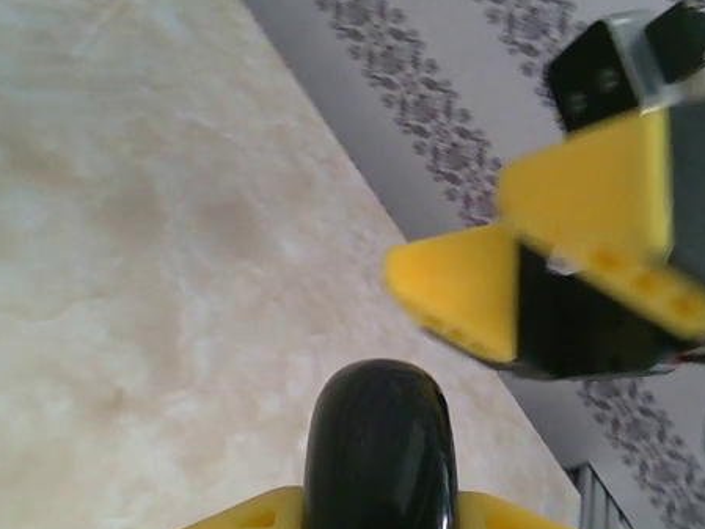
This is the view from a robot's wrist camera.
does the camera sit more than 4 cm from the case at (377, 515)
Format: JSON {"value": true}
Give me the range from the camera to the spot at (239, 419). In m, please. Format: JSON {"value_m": 0.329}
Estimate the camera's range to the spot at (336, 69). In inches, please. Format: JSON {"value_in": 26.3}
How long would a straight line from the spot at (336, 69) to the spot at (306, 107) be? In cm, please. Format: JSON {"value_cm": 9.4}
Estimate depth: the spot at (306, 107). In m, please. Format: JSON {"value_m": 0.599}
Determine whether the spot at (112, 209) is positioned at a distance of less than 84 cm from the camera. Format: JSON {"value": true}
